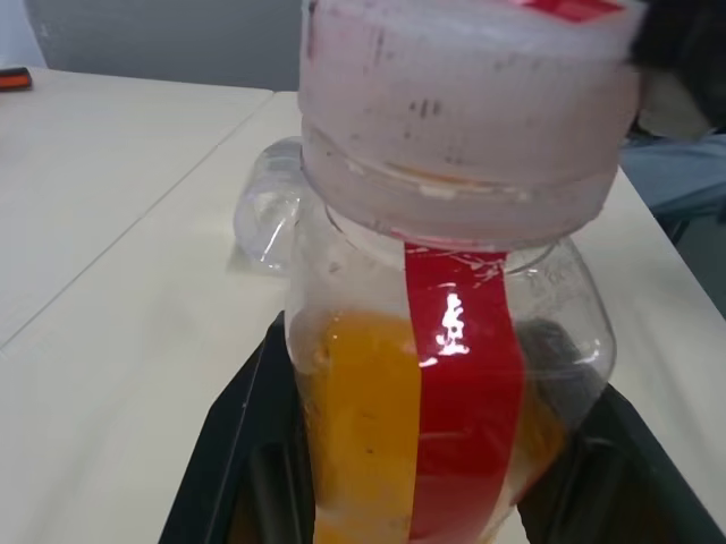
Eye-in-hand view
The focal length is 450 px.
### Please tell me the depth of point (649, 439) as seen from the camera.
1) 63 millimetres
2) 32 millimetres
1

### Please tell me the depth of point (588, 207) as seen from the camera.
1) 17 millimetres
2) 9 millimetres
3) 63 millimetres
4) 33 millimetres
3

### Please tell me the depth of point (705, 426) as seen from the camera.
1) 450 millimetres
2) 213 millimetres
2

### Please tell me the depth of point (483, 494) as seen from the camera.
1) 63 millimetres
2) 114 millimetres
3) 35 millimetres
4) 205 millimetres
1

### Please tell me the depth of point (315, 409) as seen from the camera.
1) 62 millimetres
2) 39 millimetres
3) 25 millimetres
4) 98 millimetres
1

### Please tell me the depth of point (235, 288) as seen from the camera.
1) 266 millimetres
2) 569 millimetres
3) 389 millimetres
1

